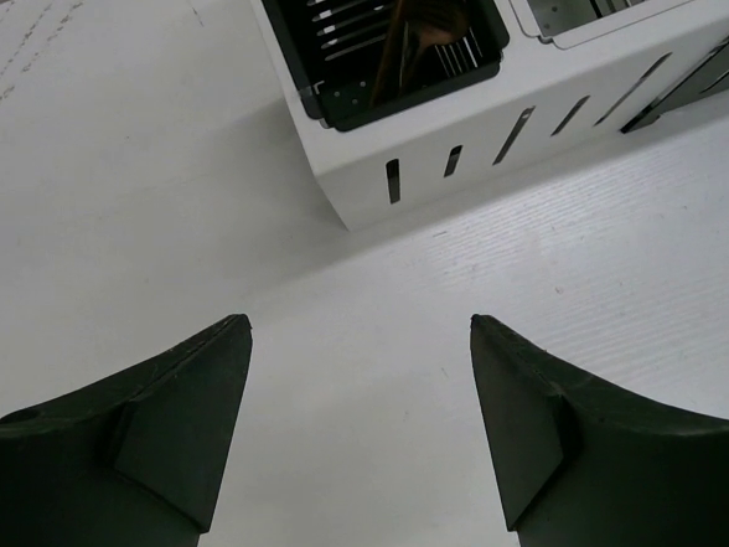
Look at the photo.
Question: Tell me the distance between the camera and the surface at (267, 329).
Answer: 31.5 cm.

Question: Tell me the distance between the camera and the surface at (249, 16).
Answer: 34.0 cm.

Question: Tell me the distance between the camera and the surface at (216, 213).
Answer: 32.6 cm.

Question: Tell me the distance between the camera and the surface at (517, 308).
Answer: 30.2 cm.

